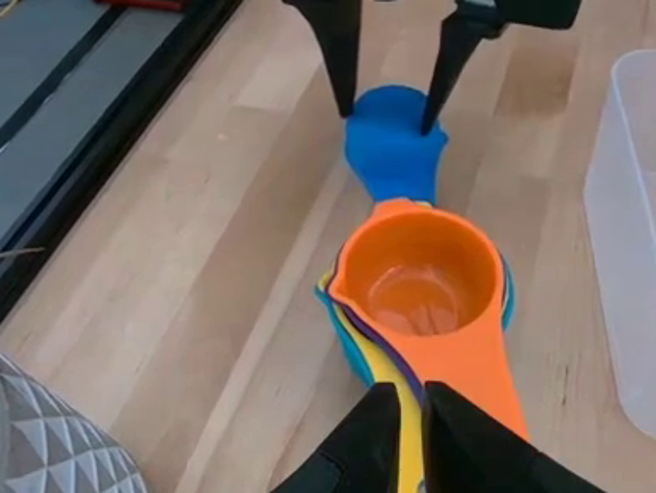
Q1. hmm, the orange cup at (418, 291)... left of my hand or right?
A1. right

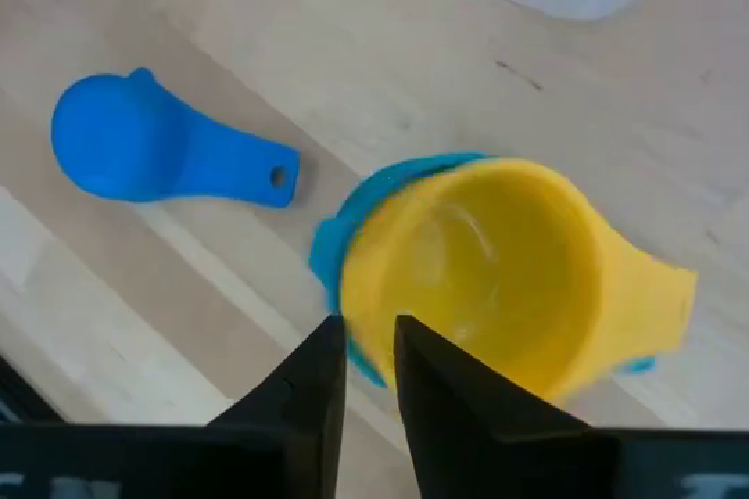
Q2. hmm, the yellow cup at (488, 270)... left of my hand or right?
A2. right

